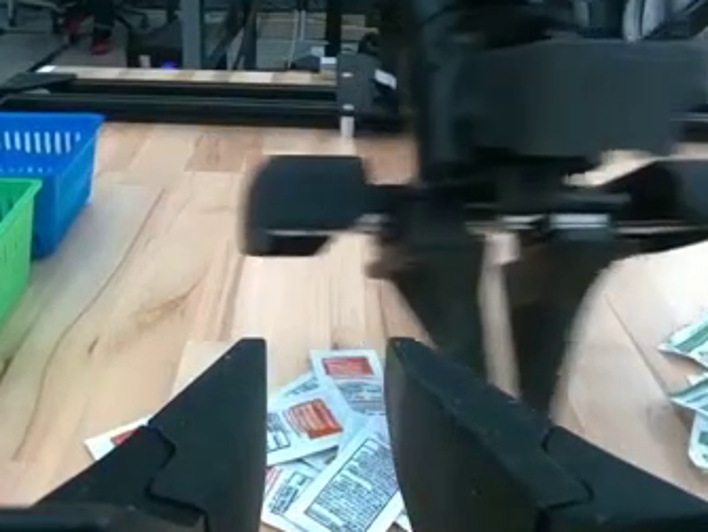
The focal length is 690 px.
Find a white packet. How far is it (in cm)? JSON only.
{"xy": [344, 511], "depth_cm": 24.4}
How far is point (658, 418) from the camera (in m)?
0.290
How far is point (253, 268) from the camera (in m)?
0.398
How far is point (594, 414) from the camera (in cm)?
29.2
